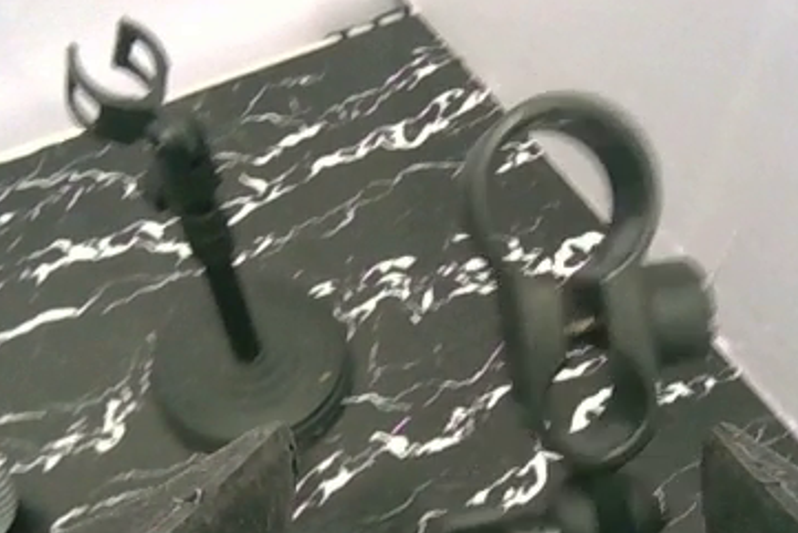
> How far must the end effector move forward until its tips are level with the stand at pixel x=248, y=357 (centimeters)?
22.4 cm
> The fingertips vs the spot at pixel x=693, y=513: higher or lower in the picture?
higher
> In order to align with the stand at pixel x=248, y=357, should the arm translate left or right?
left
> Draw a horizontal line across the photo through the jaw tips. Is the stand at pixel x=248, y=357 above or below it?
above
